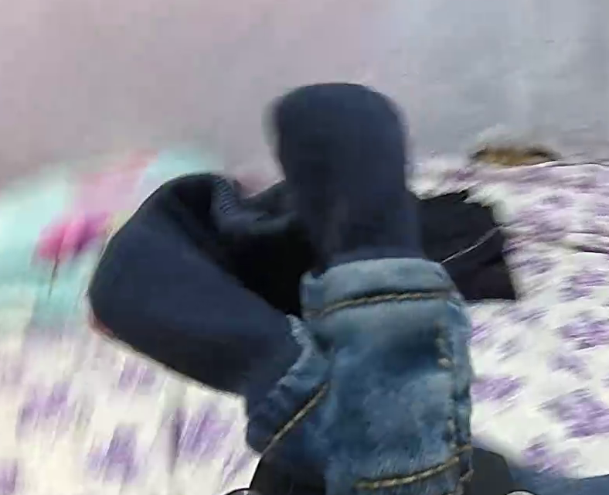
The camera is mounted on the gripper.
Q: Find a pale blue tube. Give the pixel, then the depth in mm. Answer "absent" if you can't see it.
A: absent
